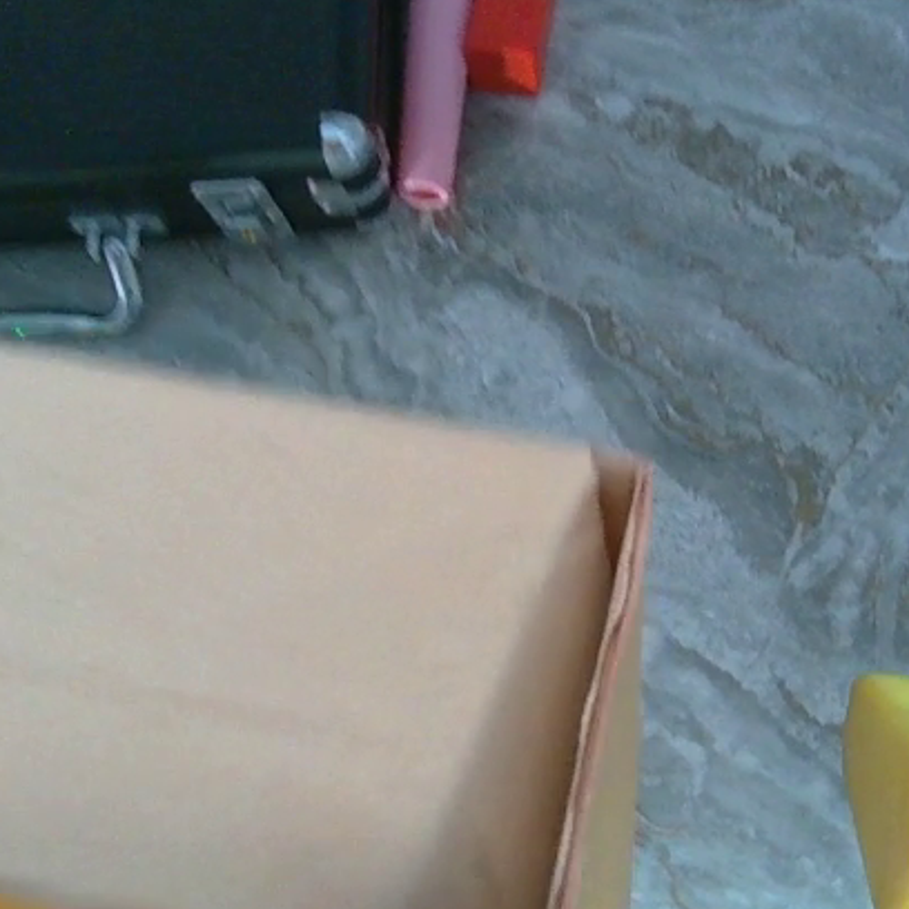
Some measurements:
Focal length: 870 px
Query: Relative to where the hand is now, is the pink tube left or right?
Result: left
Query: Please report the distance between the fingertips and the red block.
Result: roughly 33.0 cm
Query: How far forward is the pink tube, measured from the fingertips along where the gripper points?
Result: roughly 31.4 cm
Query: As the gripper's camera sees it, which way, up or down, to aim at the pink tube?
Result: up
